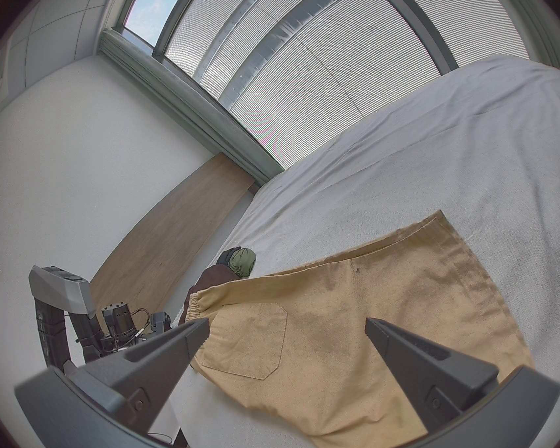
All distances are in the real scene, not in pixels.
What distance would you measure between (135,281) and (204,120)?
1184 mm

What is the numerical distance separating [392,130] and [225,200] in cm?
109.9

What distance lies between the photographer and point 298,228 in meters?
0.479

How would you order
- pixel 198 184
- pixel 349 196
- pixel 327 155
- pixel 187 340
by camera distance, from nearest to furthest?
pixel 187 340 < pixel 349 196 < pixel 327 155 < pixel 198 184

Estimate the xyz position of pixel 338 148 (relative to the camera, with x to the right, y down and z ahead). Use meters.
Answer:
(0.269, -0.359, 0.742)

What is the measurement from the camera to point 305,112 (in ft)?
3.464

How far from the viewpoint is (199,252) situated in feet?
3.271

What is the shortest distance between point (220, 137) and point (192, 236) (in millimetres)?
802

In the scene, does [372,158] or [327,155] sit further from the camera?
[327,155]

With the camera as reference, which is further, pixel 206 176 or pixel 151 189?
pixel 206 176

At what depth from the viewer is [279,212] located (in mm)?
675

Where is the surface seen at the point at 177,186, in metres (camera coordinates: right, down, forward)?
(-0.680, -0.253, 1.033)

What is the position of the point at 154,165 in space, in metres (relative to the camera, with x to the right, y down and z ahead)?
(-0.887, -0.421, 1.017)

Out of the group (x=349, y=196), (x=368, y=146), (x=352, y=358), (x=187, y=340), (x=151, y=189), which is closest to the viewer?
(x=187, y=340)

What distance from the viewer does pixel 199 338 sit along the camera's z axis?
7.4 cm

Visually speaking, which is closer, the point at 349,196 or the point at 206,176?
the point at 349,196

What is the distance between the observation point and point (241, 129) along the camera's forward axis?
4.017 ft

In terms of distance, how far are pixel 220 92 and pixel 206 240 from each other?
1152 millimetres

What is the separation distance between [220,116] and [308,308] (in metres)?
1.388

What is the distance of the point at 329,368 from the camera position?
144mm

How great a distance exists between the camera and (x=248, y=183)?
141.1 cm

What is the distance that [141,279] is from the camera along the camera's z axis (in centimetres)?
71.9

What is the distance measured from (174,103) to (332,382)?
1745 millimetres
